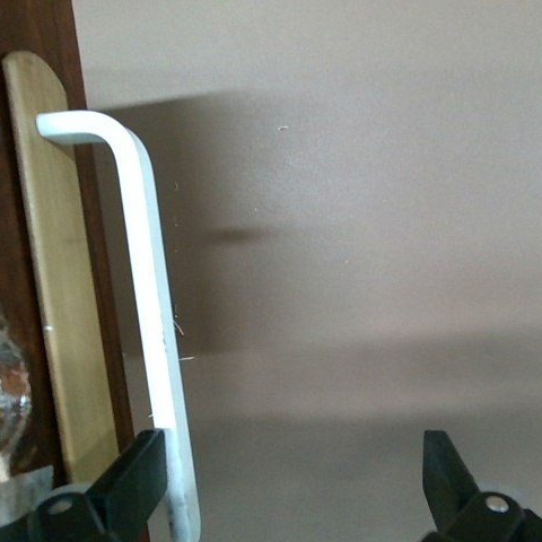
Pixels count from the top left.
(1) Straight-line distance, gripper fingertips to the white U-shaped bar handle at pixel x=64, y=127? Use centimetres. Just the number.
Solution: 13.7
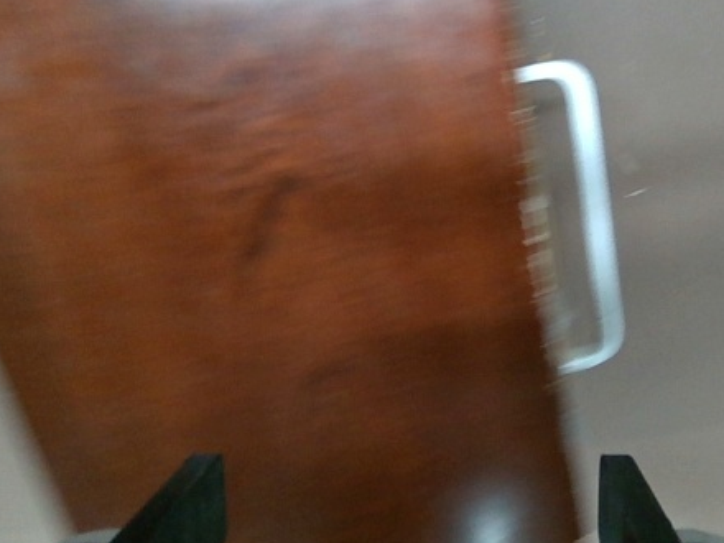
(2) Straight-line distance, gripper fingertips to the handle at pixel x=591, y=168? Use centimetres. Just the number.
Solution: 34.5
